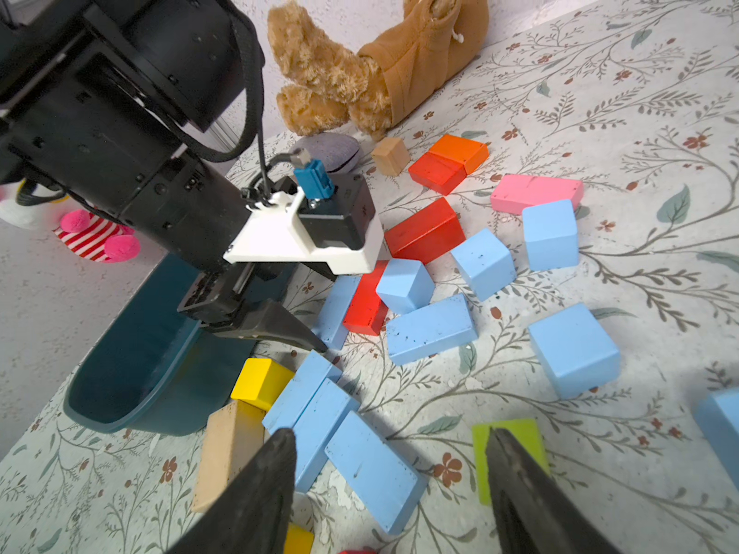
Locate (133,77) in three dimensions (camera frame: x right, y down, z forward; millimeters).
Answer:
(-113, -90, 156)

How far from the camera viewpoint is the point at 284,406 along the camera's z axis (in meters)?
0.233

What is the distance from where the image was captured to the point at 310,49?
335mm

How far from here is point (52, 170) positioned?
164mm

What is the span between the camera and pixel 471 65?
433 millimetres

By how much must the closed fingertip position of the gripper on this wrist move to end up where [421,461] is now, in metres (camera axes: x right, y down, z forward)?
(0.023, 0.051, 0.085)

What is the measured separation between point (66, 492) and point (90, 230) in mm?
347

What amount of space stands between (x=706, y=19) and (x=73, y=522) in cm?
71.9

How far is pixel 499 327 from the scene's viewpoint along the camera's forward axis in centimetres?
20.0

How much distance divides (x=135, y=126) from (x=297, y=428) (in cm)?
19.1

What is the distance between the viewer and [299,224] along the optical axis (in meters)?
0.187

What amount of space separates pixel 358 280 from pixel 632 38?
1.190 ft

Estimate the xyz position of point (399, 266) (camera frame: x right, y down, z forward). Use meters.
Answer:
(0.024, -0.008, 0.235)

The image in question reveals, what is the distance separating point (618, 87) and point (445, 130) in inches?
6.74

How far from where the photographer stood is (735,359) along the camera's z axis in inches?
5.23

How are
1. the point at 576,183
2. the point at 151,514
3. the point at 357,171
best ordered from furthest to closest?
the point at 357,171, the point at 151,514, the point at 576,183

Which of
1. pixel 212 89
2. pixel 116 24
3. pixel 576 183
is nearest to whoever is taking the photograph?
pixel 116 24

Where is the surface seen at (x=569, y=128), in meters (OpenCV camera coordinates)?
(0.183, -0.126, 0.267)

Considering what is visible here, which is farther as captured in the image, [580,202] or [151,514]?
[151,514]

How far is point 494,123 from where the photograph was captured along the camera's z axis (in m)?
0.327

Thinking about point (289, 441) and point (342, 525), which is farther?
point (342, 525)

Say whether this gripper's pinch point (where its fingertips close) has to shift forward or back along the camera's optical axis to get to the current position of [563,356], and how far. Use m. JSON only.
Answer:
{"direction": "forward", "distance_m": 0.049}

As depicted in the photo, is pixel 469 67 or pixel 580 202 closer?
pixel 580 202

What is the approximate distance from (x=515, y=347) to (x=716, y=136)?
19.7 centimetres

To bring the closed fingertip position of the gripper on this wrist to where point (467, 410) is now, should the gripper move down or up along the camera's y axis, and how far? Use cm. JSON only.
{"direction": "down", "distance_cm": 2.5}

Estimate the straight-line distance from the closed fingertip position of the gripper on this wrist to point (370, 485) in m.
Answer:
0.097

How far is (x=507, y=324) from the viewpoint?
0.652 feet
